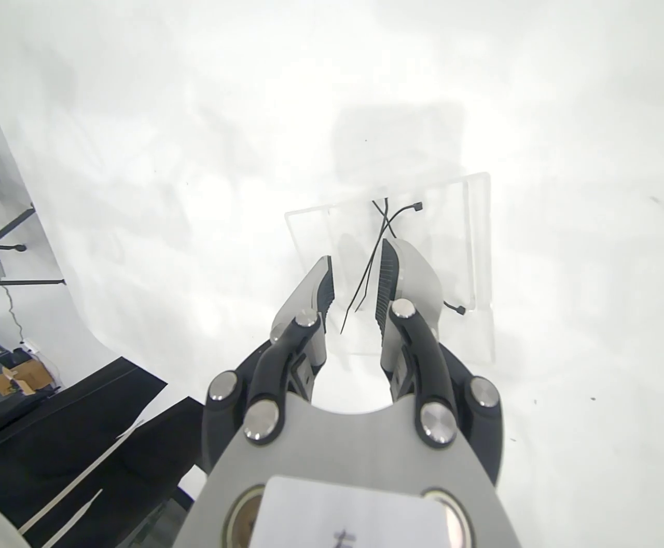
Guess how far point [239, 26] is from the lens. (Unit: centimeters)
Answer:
13.0
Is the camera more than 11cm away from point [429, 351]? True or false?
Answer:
False.
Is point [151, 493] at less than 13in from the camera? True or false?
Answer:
False.
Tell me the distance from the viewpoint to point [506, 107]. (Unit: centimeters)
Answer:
10.7
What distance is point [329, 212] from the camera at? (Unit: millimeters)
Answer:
155
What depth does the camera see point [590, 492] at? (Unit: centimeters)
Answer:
17.5
